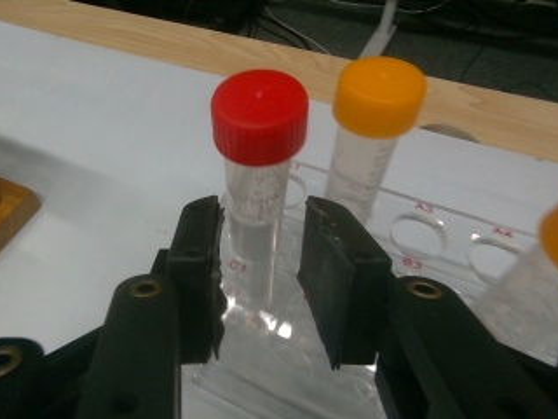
the orange cap located at [382, 84] distance to camera (inches): 4
